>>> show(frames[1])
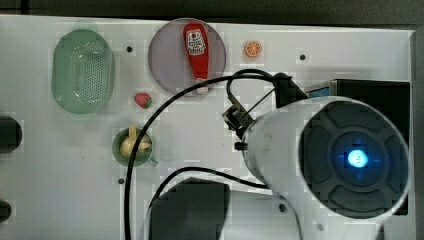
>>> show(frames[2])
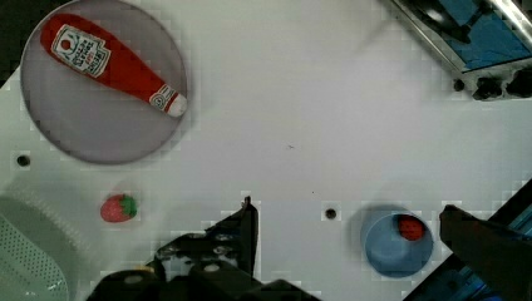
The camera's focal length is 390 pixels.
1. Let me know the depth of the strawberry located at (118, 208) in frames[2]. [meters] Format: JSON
{"answer_m": 0.550}
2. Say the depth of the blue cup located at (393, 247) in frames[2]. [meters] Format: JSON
{"answer_m": 0.585}
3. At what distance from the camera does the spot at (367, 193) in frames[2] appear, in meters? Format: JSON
{"answer_m": 0.592}
